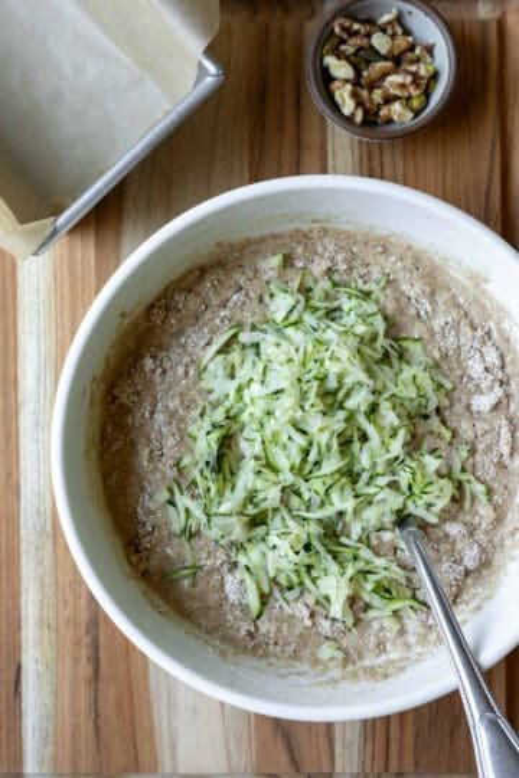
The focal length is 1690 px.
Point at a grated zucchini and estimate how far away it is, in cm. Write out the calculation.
Pixel: (317, 448)
Endpoints: (320, 278), (326, 650)
Apparent size = sqrt((326 - 320)**2 + (650 - 278)**2) = 372 px
Real size ~ 17.0 cm
Depth = focal length * real size / apparent size = 1690 * 17.0 / 372 = 77.2 cm
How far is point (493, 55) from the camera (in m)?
0.82
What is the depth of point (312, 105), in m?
0.81
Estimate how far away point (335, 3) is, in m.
0.82
